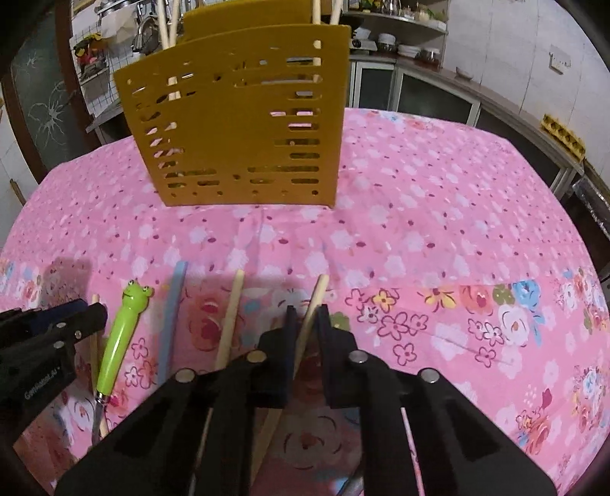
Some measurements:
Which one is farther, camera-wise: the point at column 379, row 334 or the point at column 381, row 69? The point at column 381, row 69 is the more distant one.
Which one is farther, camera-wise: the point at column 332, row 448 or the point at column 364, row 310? The point at column 364, row 310 is the more distant one.
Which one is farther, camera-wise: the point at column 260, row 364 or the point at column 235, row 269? The point at column 235, row 269 is the more distant one.
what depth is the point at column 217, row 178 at That's 16.0cm.
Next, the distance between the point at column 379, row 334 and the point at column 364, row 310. Approximately 1.6cm.
